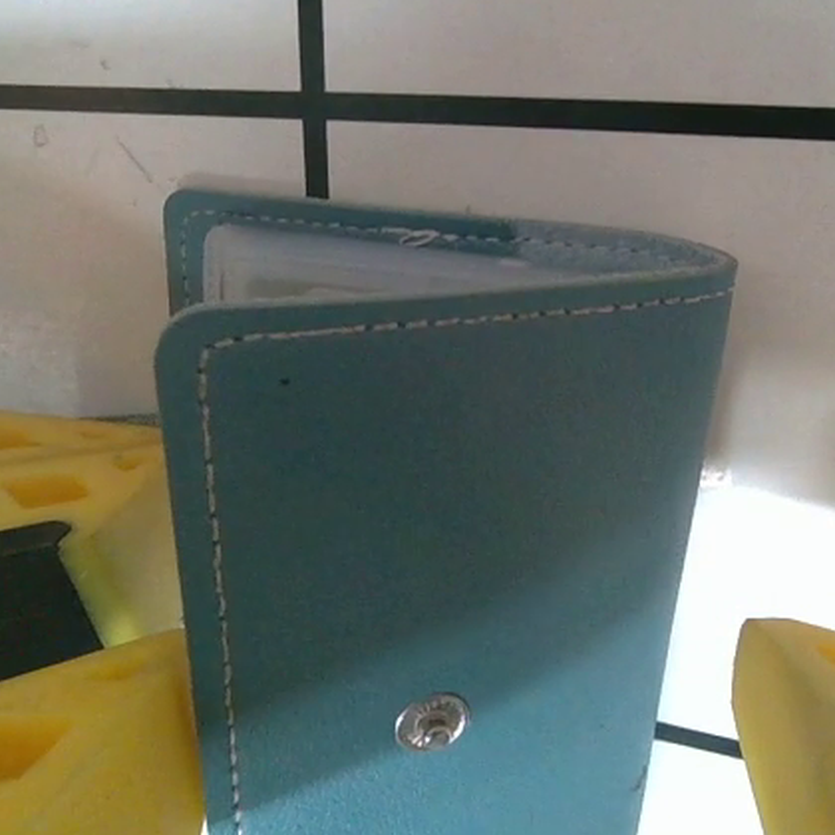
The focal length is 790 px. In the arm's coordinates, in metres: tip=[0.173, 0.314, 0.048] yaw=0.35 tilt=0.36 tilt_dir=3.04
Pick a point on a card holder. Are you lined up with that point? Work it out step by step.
Card holder: at (436, 418)
Spot straight below the gripper: (478, 668)
Offset right in the picture ≈ 0.000 m
Offset up in the picture ≈ 0.036 m
Picture right, in the arm's axes = (cos(yaw), sin(yaw)) = (cos(0.35), sin(0.35)) = (0.939, 0.343)
Picture up, in the arm's axes = (-sin(yaw), cos(yaw)) = (-0.343, 0.939)
Move = offset right × picture right + offset up × picture up = 0.000 × (0.939, 0.343) + 0.036 × (-0.343, 0.939) = (-0.012, 0.034) m
New position = tip + move = (0.173, 0.314) + (-0.012, 0.034) = (0.161, 0.348) m
Distance to move = √((-0.012)² + 0.034²) = 0.036 m
Lined up (within 0.02 m)? 0.036 ≥ 0.02, so no
